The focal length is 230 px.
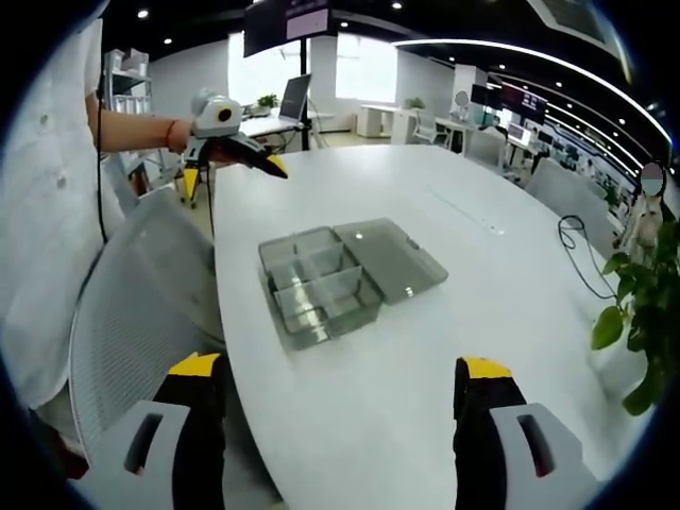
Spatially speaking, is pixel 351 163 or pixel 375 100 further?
pixel 375 100

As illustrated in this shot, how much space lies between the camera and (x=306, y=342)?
246mm

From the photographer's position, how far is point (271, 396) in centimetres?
19.8

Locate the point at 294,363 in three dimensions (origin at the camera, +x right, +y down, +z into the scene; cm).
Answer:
(-5.2, 11.6, 22.9)

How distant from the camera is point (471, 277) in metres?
0.336

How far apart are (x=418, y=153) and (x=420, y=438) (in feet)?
3.456

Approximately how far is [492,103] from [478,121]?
440 millimetres

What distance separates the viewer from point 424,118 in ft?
9.685

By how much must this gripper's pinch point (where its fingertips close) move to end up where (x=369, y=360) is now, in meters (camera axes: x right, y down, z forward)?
(0.028, 0.052, 0.110)

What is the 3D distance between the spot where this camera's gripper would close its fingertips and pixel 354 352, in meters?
0.127

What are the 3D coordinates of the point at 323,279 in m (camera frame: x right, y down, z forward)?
(-0.020, 0.023, 0.260)

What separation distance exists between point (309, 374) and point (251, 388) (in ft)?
0.222

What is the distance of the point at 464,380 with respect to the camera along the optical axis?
10.7cm

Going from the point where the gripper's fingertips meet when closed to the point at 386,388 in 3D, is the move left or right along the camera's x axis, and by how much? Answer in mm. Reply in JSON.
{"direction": "right", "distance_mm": 44}

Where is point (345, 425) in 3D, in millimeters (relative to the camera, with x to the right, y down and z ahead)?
(5, 164, 179)

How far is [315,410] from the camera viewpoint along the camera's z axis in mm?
190

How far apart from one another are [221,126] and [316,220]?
0.257m

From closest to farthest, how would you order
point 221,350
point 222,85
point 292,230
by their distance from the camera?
point 221,350 → point 292,230 → point 222,85

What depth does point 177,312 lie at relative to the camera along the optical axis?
0.224 metres

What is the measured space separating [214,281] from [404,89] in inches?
230.76

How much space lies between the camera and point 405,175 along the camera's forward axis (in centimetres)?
66.8

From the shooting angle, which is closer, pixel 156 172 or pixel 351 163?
pixel 351 163

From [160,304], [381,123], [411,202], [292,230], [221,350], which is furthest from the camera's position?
[381,123]

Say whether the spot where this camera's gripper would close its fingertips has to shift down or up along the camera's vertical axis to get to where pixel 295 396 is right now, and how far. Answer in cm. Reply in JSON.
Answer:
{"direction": "down", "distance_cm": 8.1}

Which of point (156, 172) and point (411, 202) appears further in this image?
point (156, 172)

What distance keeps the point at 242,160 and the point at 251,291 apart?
0.214m

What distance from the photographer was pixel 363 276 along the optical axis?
0.282m
